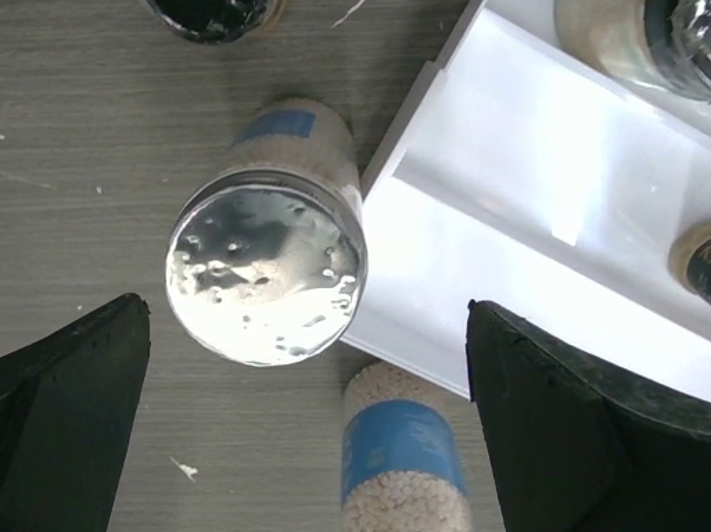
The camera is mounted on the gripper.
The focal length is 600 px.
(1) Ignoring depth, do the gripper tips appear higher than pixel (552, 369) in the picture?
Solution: yes
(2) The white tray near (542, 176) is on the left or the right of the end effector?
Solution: right
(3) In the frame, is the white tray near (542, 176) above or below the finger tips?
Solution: above
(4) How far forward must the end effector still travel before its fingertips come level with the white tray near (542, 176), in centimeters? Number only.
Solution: 13.5
